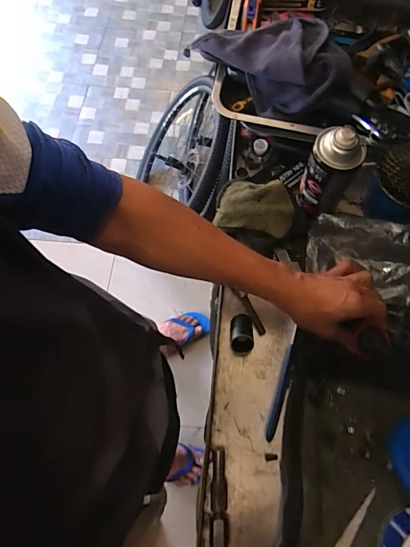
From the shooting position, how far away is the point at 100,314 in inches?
17.17

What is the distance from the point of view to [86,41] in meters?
1.883

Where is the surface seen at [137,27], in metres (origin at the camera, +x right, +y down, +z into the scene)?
(-0.362, -1.314, 1.899)

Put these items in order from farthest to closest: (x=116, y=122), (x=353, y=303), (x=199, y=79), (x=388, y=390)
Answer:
(x=116, y=122), (x=199, y=79), (x=388, y=390), (x=353, y=303)

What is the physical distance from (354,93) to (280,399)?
0.435 meters

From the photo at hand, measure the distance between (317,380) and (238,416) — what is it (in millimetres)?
113

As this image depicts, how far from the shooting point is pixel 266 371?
52.2 cm

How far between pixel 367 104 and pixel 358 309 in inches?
11.66

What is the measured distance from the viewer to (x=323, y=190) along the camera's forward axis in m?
0.486

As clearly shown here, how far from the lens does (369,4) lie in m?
0.582

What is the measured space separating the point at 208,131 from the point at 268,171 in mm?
773

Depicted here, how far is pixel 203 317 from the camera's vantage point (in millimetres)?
1390

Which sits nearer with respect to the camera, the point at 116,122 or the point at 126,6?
the point at 116,122

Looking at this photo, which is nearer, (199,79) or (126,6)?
(199,79)

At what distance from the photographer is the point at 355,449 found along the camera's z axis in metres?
0.481

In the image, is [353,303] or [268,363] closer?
[353,303]

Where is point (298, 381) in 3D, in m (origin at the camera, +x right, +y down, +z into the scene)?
(0.126, 0.140, 0.513)

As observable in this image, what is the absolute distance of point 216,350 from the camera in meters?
0.546

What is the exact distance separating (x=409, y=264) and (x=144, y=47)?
1894 millimetres

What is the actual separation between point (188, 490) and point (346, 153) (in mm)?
1169

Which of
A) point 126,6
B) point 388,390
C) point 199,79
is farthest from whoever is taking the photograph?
point 126,6

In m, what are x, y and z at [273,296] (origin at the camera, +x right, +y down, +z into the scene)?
(0.083, 0.026, 0.448)

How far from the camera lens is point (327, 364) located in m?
0.512
